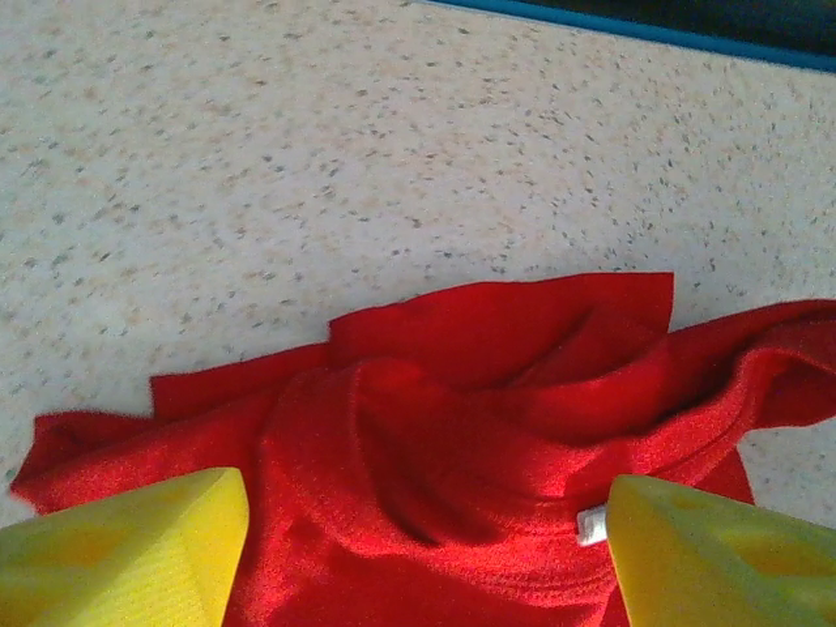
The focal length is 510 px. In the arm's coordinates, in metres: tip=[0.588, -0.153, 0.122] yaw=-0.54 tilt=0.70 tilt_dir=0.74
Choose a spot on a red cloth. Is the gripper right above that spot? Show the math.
Red cloth: at (422, 453)
Where the gripper would land: (377, 464)
Gap right in the picture ≈ 0.014 m
Gap up in the picture ≈ 0.004 m
Picture right, in the arm's axes = (cos(yaw), sin(yaw)) = (cos(-0.54), sin(-0.54)) = (0.858, -0.514)
Picture up, in the arm's axes = (-sin(yaw), cos(yaw)) = (0.514, 0.858)
Move = gap right × picture right + gap up × picture up = 0.014 × (0.858, -0.514) + 0.004 × (0.514, 0.858) = (0.014, -0.004) m
New position = tip + move = (0.588, -0.153) + (0.014, -0.004) = (0.602, -0.157) m
Length of the move = √(0.014² + (-0.004)²) = 0.015 m
Lined up (within 0.02 m)? 0.015 < 0.02, so yes
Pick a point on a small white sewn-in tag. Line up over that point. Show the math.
Small white sewn-in tag: at (591, 519)
Where the gripper would land: (377, 464)
Gap right in the picture ≈ 0.060 m
Gap up in the picture ≈ -0.014 m
Picture right, in the arm's axes = (cos(yaw), sin(yaw)) = (cos(-0.54), sin(-0.54)) = (0.858, -0.514)
Picture up, in the arm's axes = (-sin(yaw), cos(yaw)) = (0.514, 0.858)
Move = gap right × picture right + gap up × picture up = 0.060 × (0.858, -0.514) + (-0.014) × (0.514, 0.858) = (0.044, -0.043) m
New position = tip + move = (0.588, -0.153) + (0.044, -0.043) = (0.632, -0.196) m
Length of the move = √(0.044² + (-0.043)²) = 0.062 m
Lined up before moving (within 0.02 m)? 0.062 ≥ 0.02, so no
